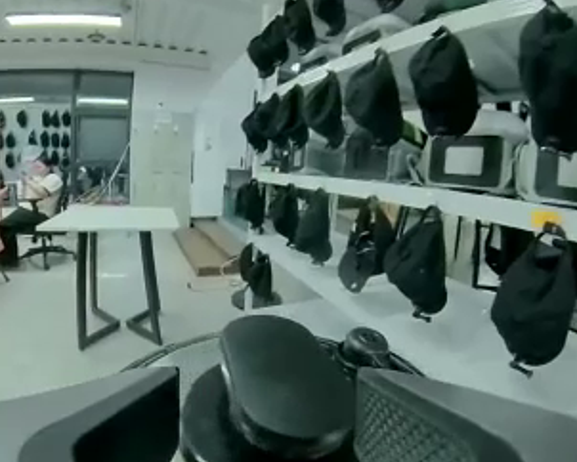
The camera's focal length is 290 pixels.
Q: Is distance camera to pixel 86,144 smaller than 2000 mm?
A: No.
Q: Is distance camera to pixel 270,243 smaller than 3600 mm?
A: Yes.
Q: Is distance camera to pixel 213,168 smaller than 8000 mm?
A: Yes.
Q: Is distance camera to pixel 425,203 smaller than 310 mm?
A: No.
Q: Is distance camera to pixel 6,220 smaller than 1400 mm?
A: No.
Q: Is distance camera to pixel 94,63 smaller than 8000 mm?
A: Yes.
